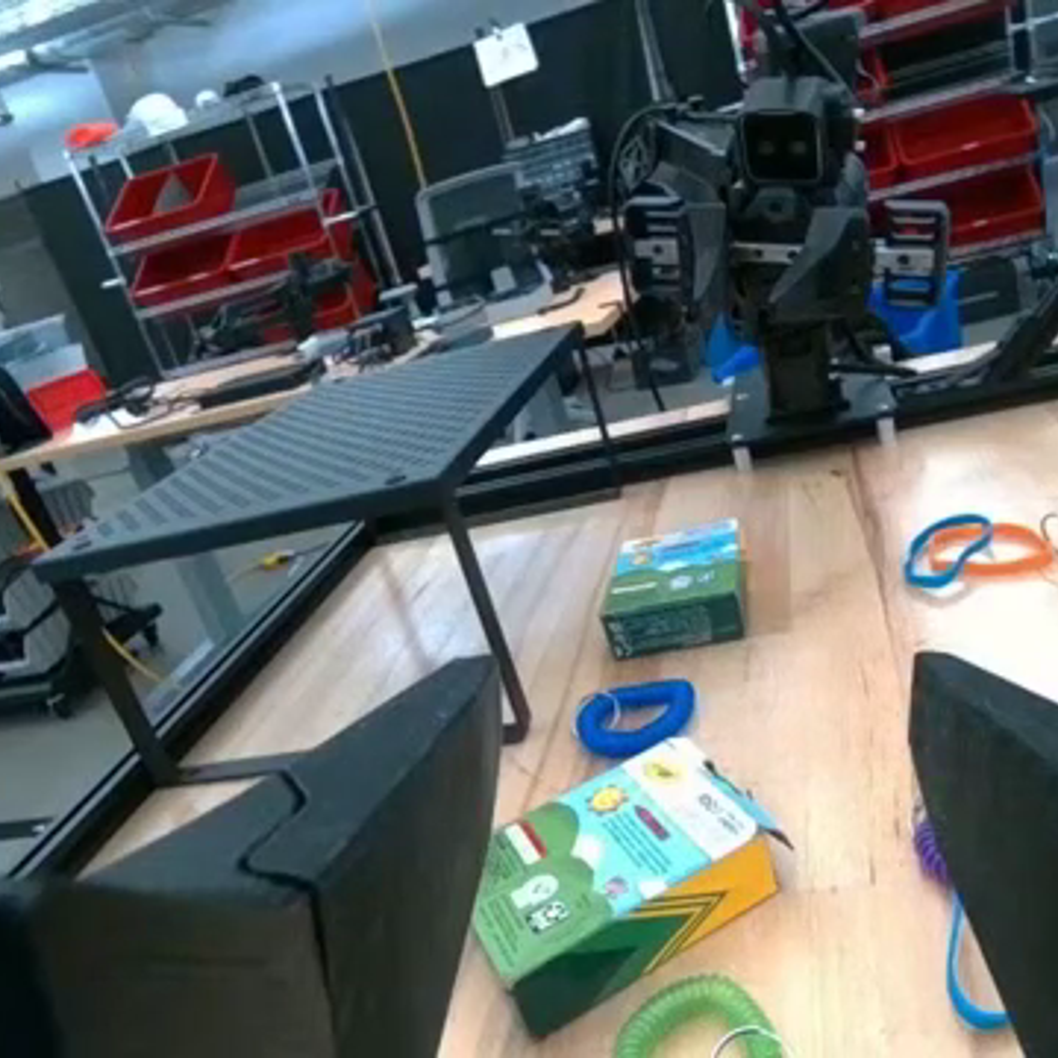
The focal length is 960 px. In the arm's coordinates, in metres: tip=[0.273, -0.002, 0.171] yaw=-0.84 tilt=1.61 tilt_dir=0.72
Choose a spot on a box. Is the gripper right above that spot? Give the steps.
Box: pixel (633, 865)
Going straight down, the gripper lands: below the image
Gap right in the image ≈ -0.047 m
Gap up in the image ≈ 0.170 m
Image right, in the arm's axes = (cos(yaw), sin(yaw)) = (cos(-0.84), sin(-0.84)) = (0.667, -0.745)
Image up, in the arm's axes = (-sin(yaw), cos(yaw)) = (0.745, 0.667)
Move = gap right × image right + gap up × image up = -0.047 × (0.667, -0.745) + 0.170 × (0.745, 0.667) = (0.095, 0.148) m
Goal = tip + move = (0.273, -0.002) + (0.095, 0.148) = (0.368, 0.146) m
Length of the move = √(0.095² + 0.148²) = 0.176 m
Lined up (within 0.02 m)? 0.176 ≥ 0.02, so no
